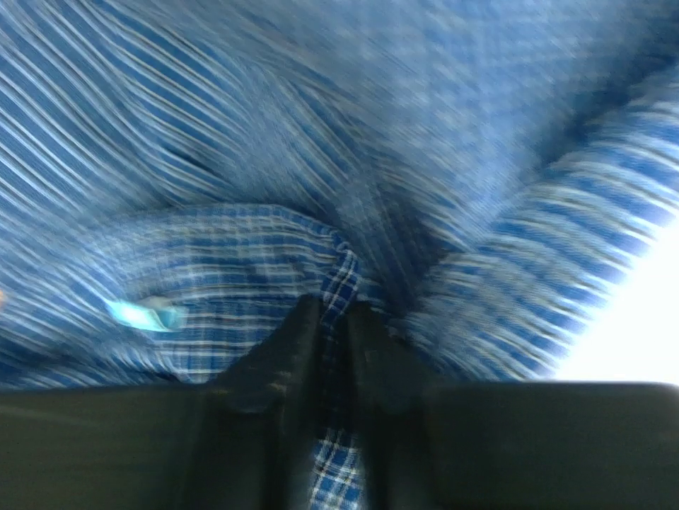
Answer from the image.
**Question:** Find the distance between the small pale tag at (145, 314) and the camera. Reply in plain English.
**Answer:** The depth of the small pale tag at (145, 314) is 5.8 inches.

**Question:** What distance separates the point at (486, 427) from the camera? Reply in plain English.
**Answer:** The camera's distance to the point at (486, 427) comes out to 1.3 inches.

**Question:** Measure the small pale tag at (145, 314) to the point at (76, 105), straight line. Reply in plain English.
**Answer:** The distance from the small pale tag at (145, 314) to the point at (76, 105) is 2.8 inches.

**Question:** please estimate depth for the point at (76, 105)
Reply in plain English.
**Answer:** Along the camera's viewing axis, the point at (76, 105) is 5.7 inches out.

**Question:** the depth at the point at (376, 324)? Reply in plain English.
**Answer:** From the viewpoint of this photo, the point at (376, 324) is 4.5 inches away.

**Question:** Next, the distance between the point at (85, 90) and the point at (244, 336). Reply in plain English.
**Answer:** Between the point at (85, 90) and the point at (244, 336), the distance is 3.7 inches.

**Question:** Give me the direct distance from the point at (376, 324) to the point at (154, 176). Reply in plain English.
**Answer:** The segment joining the point at (376, 324) and the point at (154, 176) has a length of 3.6 inches.

